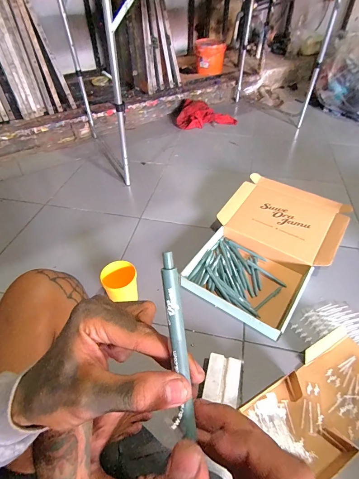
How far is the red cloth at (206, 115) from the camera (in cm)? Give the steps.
Edges: (174, 124), (235, 118)
True size ≈ 37.2 cm
Size in the image = √((235 - 174)² + (124 - 118)²) = 61 px
Focal length ≈ 260 px
Depth = focal length · true size / size in the image = 260 · 37.2 / 61 = 158.6 cm
